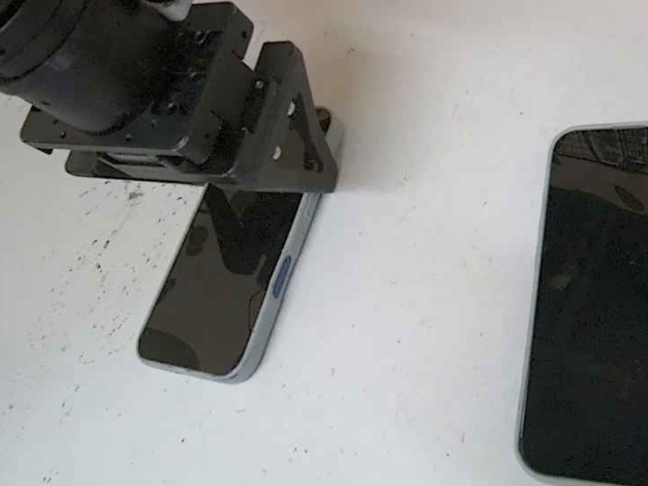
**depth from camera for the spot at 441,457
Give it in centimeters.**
About 24.6 cm from the camera.

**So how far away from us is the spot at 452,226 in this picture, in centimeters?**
I'd estimate 29.1 cm.

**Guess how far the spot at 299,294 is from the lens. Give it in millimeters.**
The camera is 322 mm from the spot at 299,294.

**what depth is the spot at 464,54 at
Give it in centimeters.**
About 33.8 cm from the camera.

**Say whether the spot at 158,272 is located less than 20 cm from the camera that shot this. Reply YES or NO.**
NO.

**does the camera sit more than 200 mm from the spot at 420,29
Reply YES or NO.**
YES.

